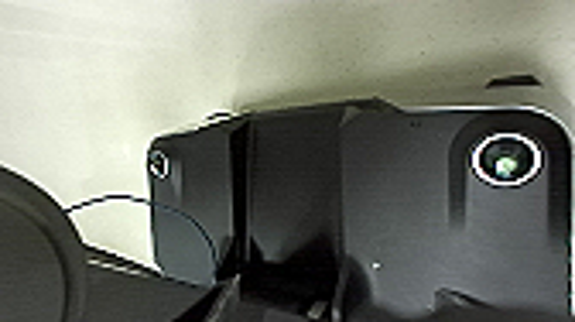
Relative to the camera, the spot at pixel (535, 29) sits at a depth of 48.4 cm.
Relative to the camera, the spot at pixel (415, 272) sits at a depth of 36.5 cm.
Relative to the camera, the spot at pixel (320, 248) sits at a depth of 46.0 cm.
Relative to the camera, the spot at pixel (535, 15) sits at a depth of 48.1 cm.
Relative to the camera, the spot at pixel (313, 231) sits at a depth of 46.9 cm.
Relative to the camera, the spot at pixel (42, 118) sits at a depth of 147.4 cm.
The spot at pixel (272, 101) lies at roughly 76.6 cm from the camera.
